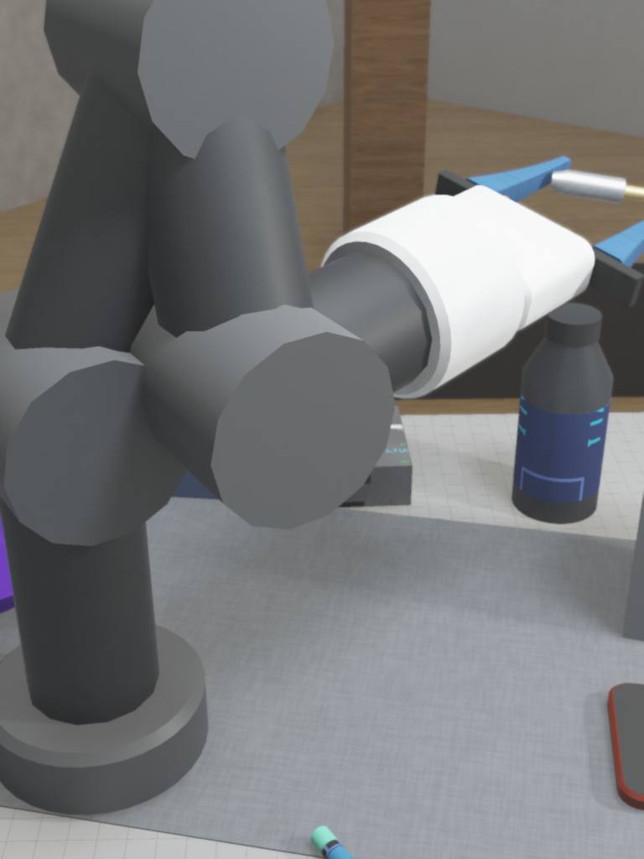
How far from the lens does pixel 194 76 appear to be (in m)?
0.394

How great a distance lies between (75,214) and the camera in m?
0.421

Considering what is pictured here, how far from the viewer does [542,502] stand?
2.282ft

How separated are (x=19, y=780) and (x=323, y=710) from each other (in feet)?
0.462

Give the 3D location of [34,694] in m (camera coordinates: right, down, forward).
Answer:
(-0.121, 0.112, 0.510)

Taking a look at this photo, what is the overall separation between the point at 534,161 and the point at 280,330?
11.193 feet

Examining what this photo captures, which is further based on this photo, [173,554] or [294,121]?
[173,554]

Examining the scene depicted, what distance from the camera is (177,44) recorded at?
38.6cm

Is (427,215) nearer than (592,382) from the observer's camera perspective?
Yes

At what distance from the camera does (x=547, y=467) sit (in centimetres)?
68.4

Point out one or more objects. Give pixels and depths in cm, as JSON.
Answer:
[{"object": "bottle", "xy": [563, 419], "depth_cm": 66.7}]

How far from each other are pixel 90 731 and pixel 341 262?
8.65 inches

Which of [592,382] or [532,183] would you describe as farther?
[592,382]

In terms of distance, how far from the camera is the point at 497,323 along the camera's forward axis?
1.581 ft

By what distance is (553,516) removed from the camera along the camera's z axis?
69.8 cm

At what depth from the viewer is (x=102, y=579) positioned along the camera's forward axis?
0.474 m

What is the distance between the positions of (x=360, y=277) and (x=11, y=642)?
0.282m

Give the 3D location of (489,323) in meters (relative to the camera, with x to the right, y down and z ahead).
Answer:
(0.066, -0.042, 0.477)
